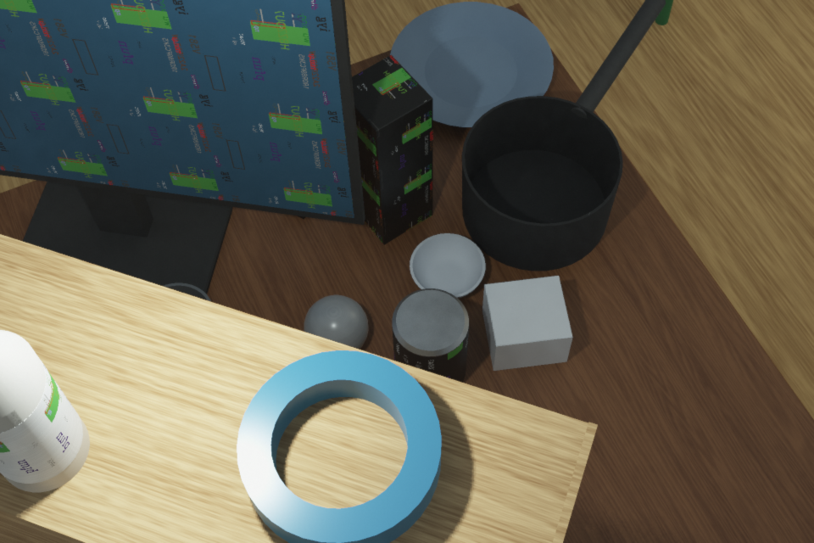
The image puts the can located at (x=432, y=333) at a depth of 105.3 centimeters.
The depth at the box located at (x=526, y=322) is 111.6 centimeters.
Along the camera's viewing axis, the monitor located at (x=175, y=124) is 102.0 centimeters out.
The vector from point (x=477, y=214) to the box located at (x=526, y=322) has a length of 13.6 centimeters.
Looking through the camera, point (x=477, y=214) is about 117.6 centimeters away.
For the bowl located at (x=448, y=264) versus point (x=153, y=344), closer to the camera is point (x=153, y=344).
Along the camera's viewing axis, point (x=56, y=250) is 122.7 centimeters out.
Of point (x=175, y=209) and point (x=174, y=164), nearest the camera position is point (x=174, y=164).
